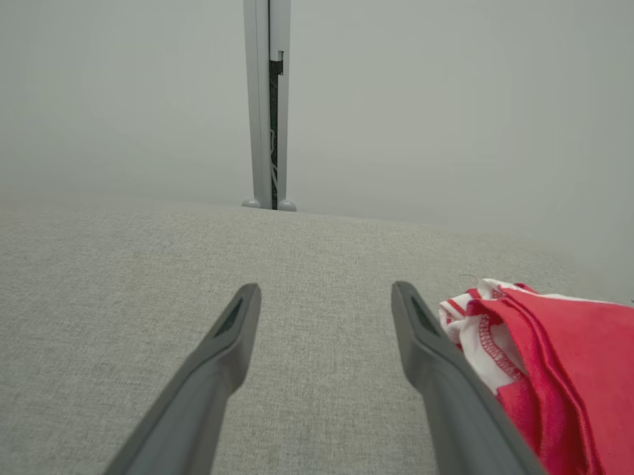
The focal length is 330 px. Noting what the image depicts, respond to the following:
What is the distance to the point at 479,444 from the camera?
55mm

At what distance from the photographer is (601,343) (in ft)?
0.47

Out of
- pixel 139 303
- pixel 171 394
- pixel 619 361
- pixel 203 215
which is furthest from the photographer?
pixel 203 215

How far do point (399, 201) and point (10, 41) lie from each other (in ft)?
2.39

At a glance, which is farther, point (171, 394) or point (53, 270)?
point (53, 270)

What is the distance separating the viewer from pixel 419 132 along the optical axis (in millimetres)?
600

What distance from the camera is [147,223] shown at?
0.34 meters

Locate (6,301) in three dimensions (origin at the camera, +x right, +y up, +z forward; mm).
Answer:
(-221, -46, 226)

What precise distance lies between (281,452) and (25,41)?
2.430 ft

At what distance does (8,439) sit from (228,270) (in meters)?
0.16

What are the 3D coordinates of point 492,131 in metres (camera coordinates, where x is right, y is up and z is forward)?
(0.312, 0.189, 0.589)

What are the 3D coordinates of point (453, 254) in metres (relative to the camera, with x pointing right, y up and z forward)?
(0.137, -0.017, 0.327)

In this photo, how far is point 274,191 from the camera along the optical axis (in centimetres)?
68.6

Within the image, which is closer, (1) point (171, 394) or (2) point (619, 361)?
(1) point (171, 394)

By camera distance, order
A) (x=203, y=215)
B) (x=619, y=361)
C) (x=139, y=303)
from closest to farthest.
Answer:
(x=619, y=361) < (x=139, y=303) < (x=203, y=215)

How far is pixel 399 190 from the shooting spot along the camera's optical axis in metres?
0.66

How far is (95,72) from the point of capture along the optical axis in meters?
0.57

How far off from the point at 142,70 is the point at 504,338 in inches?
25.54

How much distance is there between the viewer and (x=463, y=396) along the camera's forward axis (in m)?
0.07

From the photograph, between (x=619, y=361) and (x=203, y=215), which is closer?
(x=619, y=361)

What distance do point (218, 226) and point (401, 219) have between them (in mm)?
443

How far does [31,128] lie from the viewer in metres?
0.62

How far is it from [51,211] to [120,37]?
35.9 centimetres
